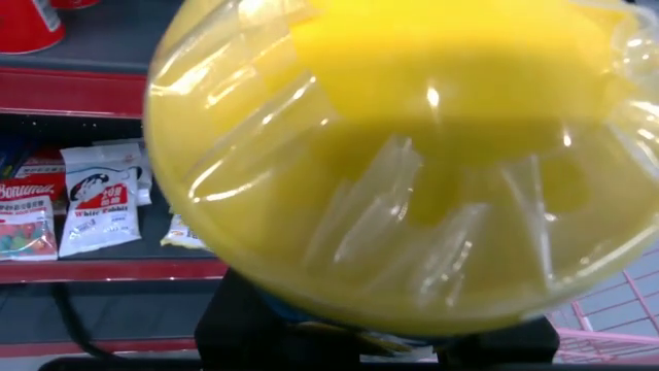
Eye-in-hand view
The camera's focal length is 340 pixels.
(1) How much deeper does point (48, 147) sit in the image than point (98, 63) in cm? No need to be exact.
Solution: 44 centimetres
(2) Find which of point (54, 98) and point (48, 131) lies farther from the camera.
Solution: point (48, 131)
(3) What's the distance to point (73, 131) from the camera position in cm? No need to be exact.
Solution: 75 centimetres
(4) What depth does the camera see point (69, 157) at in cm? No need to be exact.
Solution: 68 centimetres
